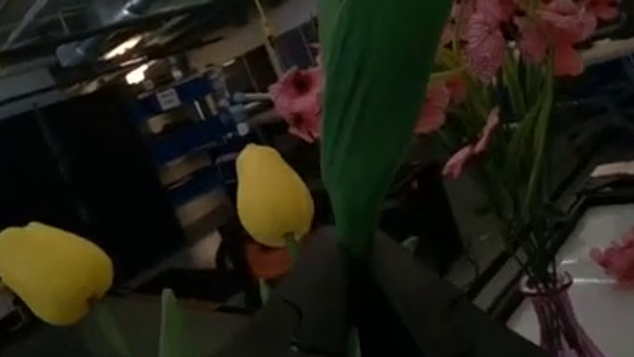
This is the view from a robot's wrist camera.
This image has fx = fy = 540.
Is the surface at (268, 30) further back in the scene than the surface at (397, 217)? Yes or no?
yes
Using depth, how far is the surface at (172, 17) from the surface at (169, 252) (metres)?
2.22 meters
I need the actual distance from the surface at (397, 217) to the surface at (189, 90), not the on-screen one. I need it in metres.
2.86 meters
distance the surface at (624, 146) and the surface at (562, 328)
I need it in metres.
3.38 meters
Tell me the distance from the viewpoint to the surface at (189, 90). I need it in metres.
4.75 meters
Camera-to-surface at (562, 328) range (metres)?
0.35 meters
